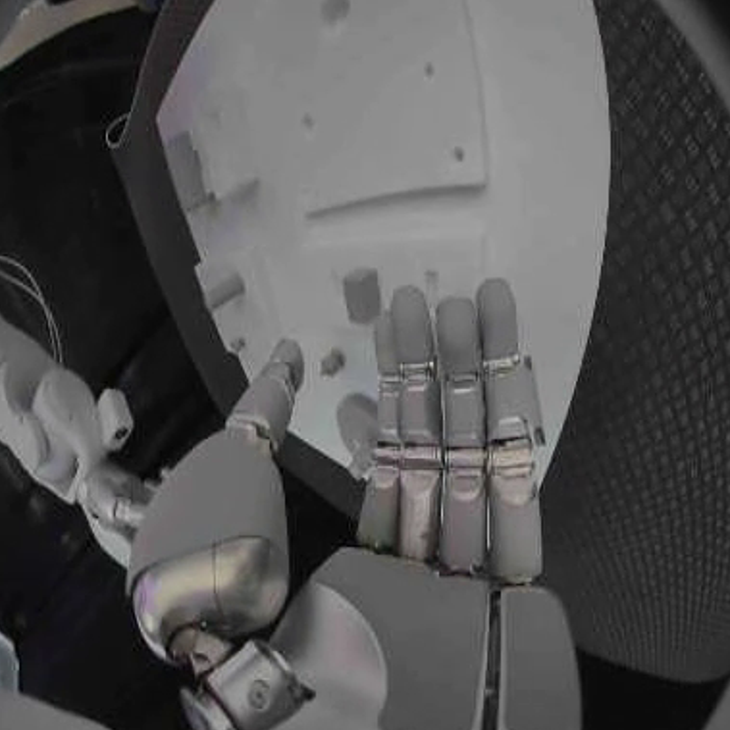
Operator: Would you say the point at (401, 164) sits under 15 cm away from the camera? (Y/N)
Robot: Y.
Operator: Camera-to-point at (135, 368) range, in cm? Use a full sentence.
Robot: The estimated depth of the point at (135, 368) from the camera is 103.4 cm.
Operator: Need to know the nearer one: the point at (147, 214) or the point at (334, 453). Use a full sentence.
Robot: Out of the point at (147, 214) and the point at (334, 453), closest to the camera is the point at (334, 453).
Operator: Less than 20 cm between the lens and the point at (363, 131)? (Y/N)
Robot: Y.
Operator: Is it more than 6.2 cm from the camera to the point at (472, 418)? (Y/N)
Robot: Y.
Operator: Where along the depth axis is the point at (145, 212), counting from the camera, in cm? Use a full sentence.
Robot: Looking through the camera, the point at (145, 212) is about 36.8 cm away.
